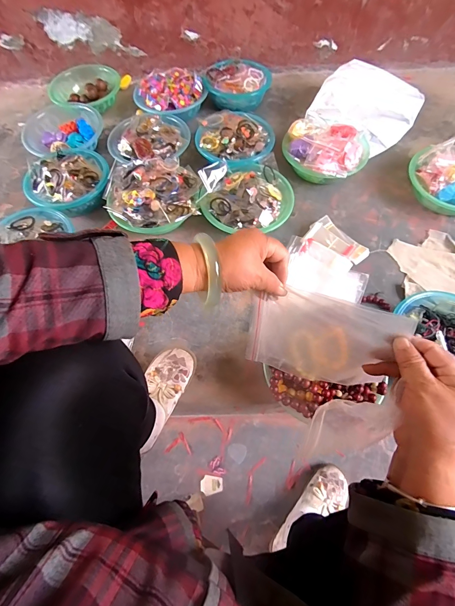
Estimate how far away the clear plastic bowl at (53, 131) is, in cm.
97.6
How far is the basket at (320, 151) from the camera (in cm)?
88.9
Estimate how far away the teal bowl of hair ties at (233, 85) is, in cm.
105.0
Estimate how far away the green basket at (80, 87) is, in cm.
107.0
